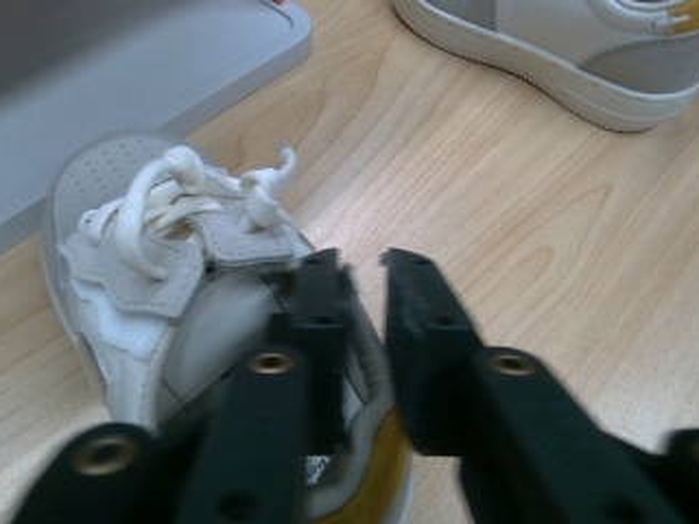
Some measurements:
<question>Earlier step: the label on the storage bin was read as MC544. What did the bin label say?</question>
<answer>MC544</answer>
<question>What's the z-distance of the surface at (671, 315) from the camera?</question>
<answer>18.5 centimeters.</answer>
<question>Estimate the extra distance from the camera to the surface at (407, 84) compared with the shoe @ (184, 249).</question>
<answer>15.6 centimeters.</answer>
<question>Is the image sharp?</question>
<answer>No, it's somewhat blurry</answer>
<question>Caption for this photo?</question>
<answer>A black gripper reaches over footwear on a wooden surface.</answer>
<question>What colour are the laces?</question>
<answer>White</answer>
<question>What's the length of the vector from the surface at (691, 407) to the shoe @ (184, 249)?</question>
<answer>17.5 centimeters.</answer>
<question>Which of the surface at (86, 302) and the surface at (691, 407) is at the greater distance from the camera?</question>
<answer>The surface at (691, 407).</answer>
